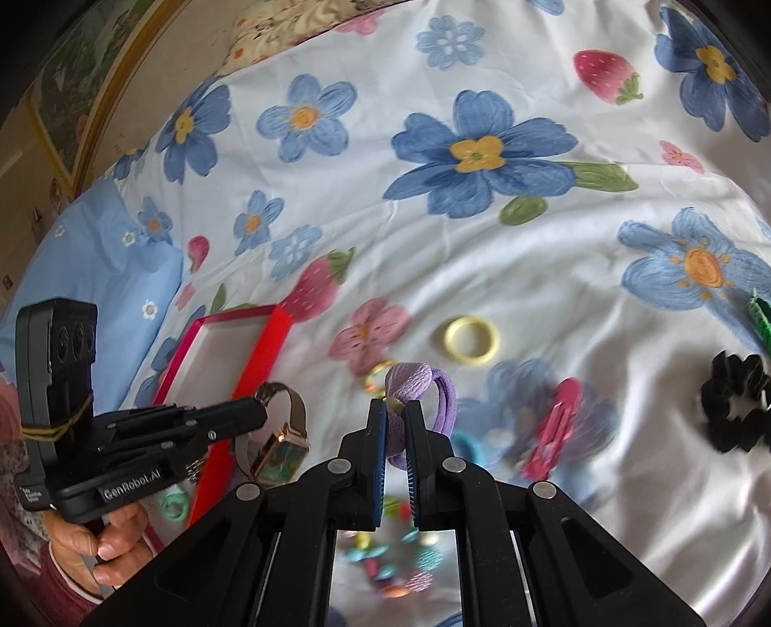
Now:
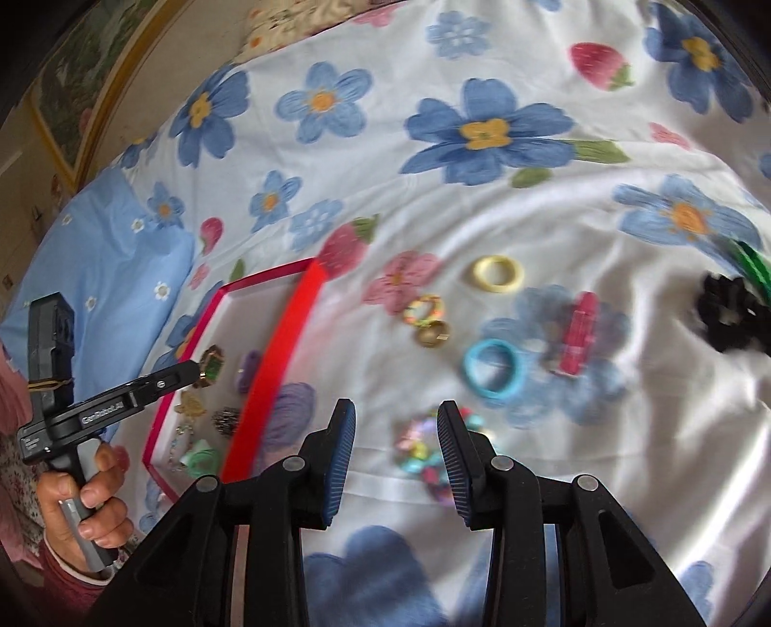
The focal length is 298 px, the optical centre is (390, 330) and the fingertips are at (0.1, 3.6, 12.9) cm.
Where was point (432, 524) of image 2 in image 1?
[370, 611]
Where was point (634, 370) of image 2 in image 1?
[612, 476]
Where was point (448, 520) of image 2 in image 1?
[384, 610]
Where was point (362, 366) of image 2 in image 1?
[319, 435]
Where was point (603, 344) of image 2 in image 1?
[581, 442]
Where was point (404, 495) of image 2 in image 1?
[348, 579]
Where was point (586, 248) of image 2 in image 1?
[578, 311]
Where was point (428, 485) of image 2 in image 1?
[369, 576]
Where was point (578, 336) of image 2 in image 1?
[553, 429]
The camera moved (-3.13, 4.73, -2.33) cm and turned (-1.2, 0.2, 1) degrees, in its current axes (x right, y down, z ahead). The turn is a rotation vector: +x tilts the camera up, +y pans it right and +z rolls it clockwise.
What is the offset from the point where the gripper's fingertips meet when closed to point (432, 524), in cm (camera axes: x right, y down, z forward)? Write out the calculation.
Same point in image 1: (370, 611)
Lens distortion: too large to triangulate
Depth by eye ~ 13.3 cm
Right of the camera ~ 2.2 cm
Down from the camera ~ 10.3 cm
From the fingertips = (right, down, depth) - fingertips = (2.2, 10.3, 13.3) - (0.1, 3.6, 12.9) = (2.1, 6.7, 0.4) cm
Is that point where the fingertips would close? no
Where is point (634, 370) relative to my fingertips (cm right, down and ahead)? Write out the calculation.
Same point in image 1: (612, 476)
Lens distortion: too large to triangulate
Depth by eye ~ 13.4 cm
Right of the camera ~ 14.7 cm
Down from the camera ~ 2.4 cm
From the fingertips = (right, down, depth) - fingertips = (14.7, 2.4, 13.4) - (0.1, 3.6, 12.9) = (14.6, -1.2, 0.5) cm
Is that point where the fingertips would close? no
